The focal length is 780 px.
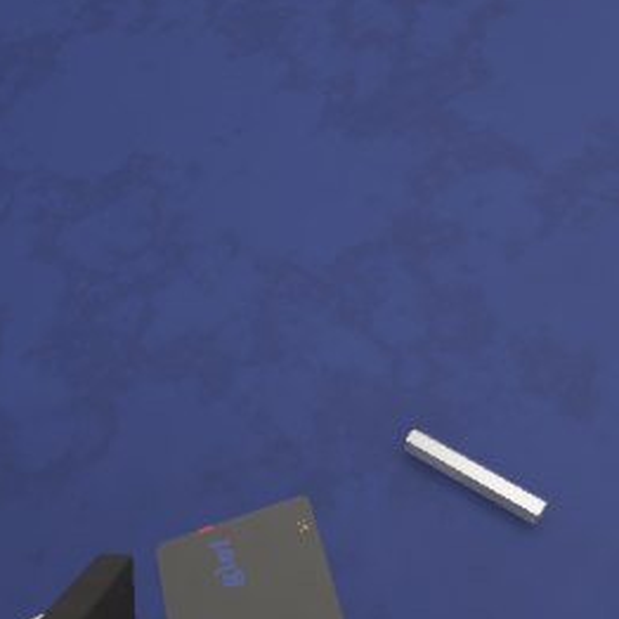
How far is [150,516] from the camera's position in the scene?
26.3cm

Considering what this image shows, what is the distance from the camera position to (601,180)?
0.307m

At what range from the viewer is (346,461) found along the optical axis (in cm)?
26.0

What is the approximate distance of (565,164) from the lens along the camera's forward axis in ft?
1.036
